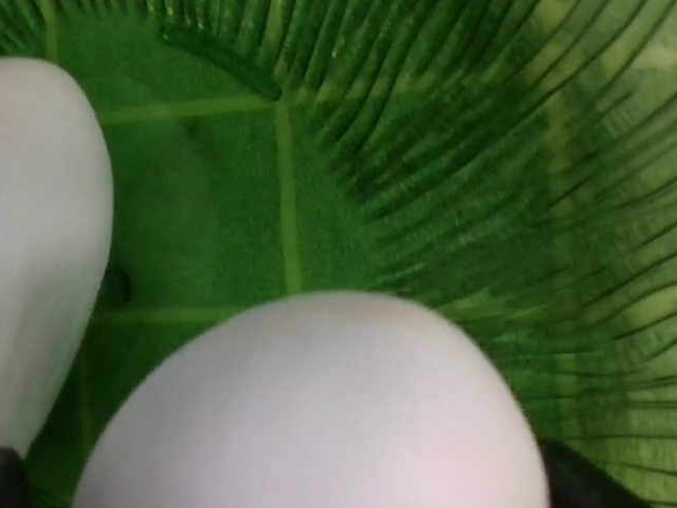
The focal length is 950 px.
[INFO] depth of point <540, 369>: 17 centimeters
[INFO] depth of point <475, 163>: 17 centimeters
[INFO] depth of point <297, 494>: 9 centimeters
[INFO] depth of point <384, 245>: 17 centimeters
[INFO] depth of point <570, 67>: 16 centimeters
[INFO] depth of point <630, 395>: 16 centimeters
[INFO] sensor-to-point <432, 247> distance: 17 centimeters
